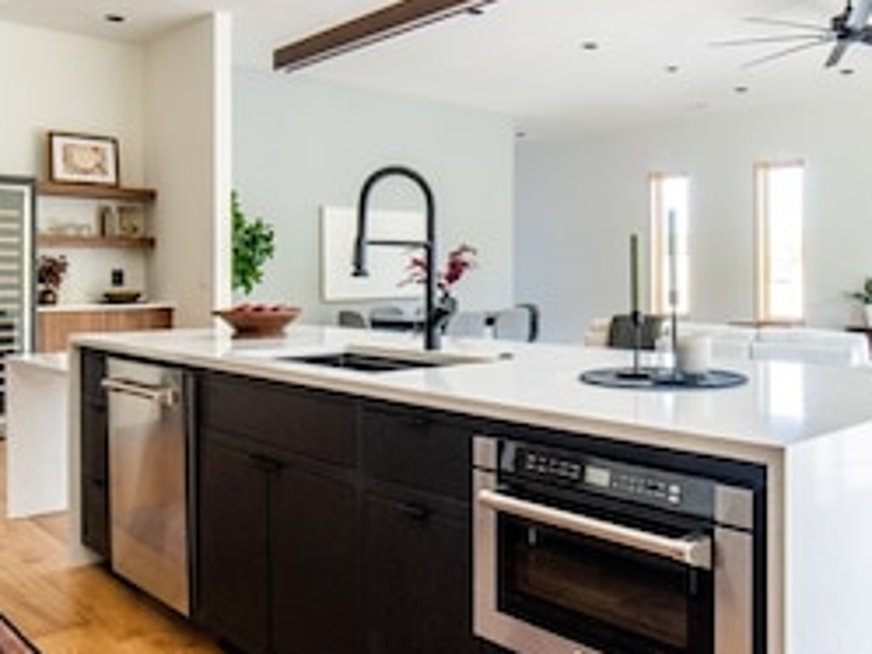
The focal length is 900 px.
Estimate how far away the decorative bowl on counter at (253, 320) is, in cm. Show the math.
Opposite edges: (215, 315), (299, 315)
True span ≈ 31.5 cm
Span in pixels = 299 - 215 = 84 px
Depth = focal length × true span / span in pixels = 900 × 31.5 / 84 = 337.5 cm
